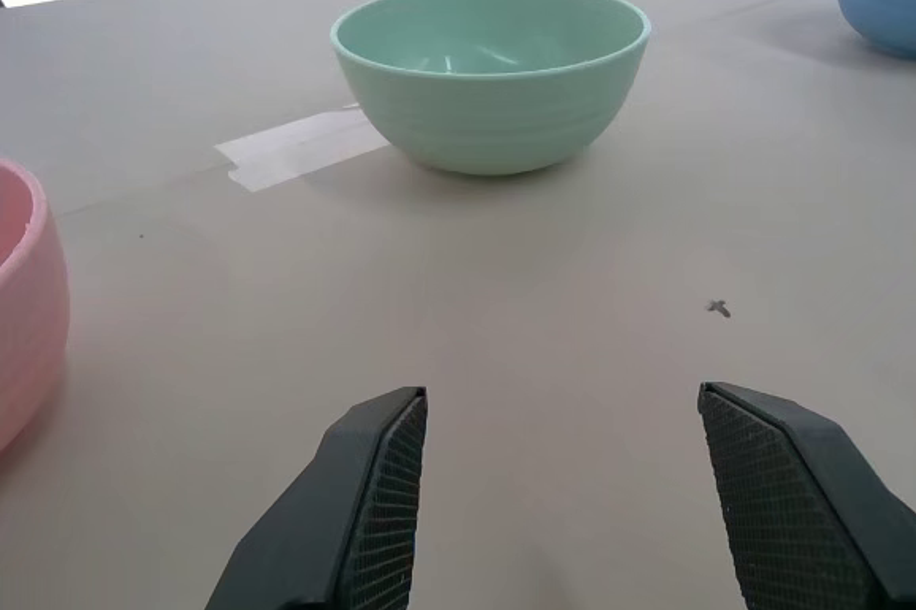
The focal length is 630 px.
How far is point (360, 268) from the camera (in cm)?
24.1
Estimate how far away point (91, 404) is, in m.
0.19
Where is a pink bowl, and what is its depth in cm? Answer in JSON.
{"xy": [24, 316], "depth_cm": 14.9}
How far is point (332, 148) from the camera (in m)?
0.32
